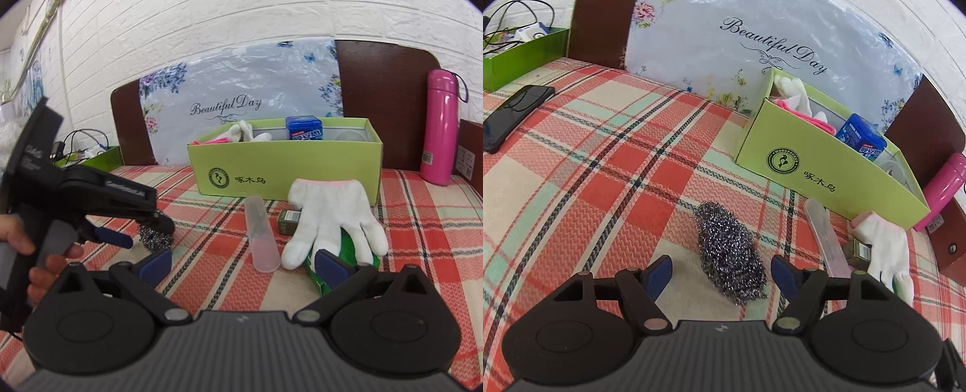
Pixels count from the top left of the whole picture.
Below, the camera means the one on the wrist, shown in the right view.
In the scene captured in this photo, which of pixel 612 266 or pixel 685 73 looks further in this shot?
pixel 685 73

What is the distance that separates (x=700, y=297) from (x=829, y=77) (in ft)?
1.14

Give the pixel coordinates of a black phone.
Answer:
[512, 115]

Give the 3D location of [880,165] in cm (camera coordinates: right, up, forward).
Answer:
(30.3, 7.4, 34.5)

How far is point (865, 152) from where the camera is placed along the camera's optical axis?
0.861ft

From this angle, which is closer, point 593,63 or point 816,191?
point 816,191

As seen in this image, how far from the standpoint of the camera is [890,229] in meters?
0.22

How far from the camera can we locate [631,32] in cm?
27.9

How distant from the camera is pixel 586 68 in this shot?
0.30 meters

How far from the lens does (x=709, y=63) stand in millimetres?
310

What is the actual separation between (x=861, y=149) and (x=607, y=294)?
1.051 ft

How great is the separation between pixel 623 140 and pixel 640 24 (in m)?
0.24

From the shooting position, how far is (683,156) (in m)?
0.23

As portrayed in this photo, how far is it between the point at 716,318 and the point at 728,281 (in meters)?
0.03

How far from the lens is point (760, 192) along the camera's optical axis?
0.24 m

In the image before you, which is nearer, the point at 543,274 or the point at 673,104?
the point at 543,274

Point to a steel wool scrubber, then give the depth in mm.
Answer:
(730, 253), 147 mm

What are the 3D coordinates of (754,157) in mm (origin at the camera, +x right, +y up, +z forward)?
(36, 51, 241)

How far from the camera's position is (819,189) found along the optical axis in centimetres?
24.8
